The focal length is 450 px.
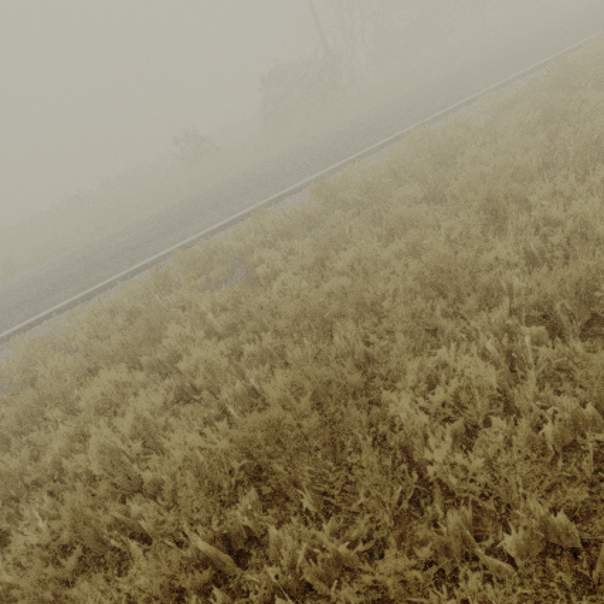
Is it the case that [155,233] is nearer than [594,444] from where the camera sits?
No

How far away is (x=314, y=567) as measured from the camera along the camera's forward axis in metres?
2.61

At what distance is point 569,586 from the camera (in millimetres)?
2274

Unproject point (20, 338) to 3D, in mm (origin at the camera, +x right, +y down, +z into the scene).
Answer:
(-5581, 707, 8683)

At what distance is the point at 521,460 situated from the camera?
105 inches

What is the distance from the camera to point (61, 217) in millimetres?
27151

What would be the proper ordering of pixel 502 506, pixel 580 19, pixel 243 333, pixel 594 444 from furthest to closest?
1. pixel 580 19
2. pixel 243 333
3. pixel 594 444
4. pixel 502 506

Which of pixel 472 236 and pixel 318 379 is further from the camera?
pixel 472 236

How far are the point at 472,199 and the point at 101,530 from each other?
507 cm

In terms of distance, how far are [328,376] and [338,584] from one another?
135 centimetres

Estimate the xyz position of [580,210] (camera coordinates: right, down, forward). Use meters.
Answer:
(2.51, -0.83, 4.25)

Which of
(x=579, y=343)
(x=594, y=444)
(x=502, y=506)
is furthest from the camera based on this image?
(x=579, y=343)

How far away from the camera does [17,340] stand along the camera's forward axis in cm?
864

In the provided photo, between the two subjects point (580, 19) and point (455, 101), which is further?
point (580, 19)

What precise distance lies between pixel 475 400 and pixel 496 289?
5.23 ft

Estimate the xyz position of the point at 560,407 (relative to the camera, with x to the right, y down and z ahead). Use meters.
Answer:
(1.62, 0.66, 2.95)

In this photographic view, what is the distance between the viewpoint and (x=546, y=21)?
74.8 feet

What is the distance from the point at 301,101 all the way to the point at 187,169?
7.72 metres

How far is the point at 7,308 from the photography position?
35.7ft

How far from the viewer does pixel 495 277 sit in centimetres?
443

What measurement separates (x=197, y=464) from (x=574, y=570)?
245 centimetres

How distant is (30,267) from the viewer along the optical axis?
17559 mm
